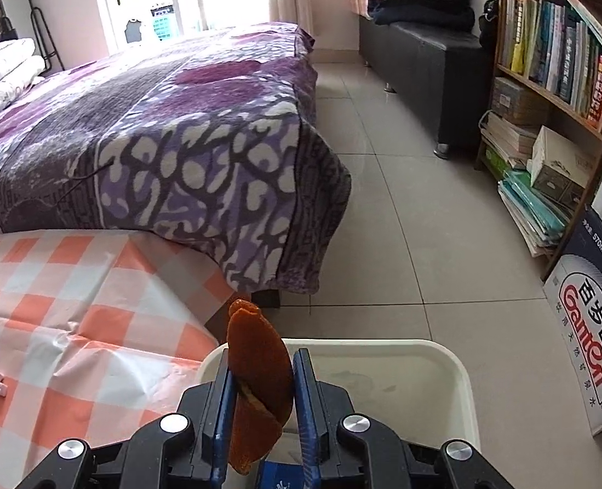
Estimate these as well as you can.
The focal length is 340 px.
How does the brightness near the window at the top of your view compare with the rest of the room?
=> The window area is much brighter and looks washed out.
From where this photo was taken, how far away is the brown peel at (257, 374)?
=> 10.2 centimetres
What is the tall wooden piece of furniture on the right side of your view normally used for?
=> Storing books
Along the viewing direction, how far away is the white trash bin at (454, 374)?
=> 24.6 centimetres
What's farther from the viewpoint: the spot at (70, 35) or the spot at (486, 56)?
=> the spot at (70, 35)
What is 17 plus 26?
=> 43
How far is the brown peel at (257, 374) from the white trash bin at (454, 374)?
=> 21.3 centimetres
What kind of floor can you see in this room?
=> Light-coloured tiles
